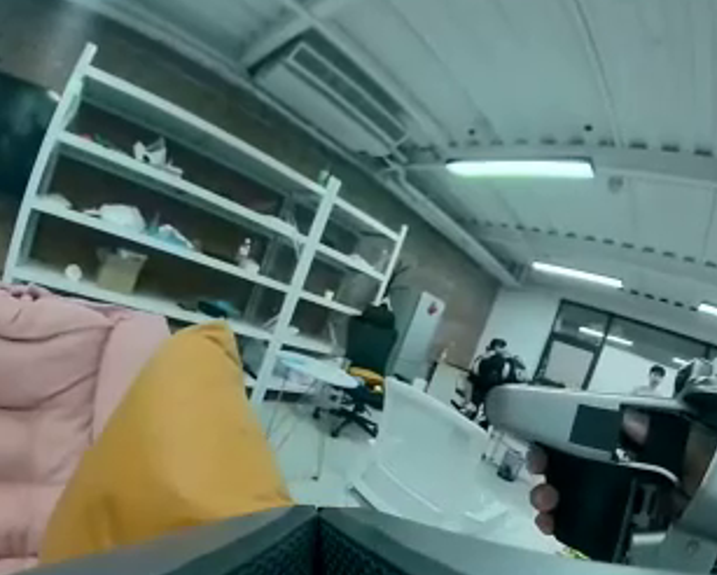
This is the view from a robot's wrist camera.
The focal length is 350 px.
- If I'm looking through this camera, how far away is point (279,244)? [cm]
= 336.6
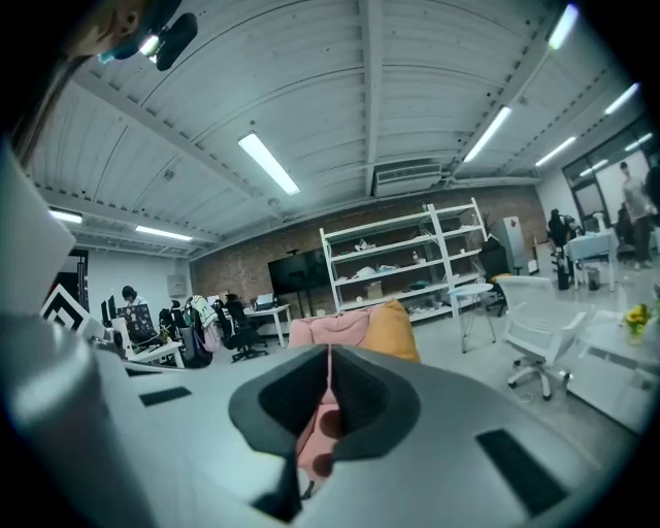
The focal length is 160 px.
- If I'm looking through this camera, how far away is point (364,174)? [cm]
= 270.3
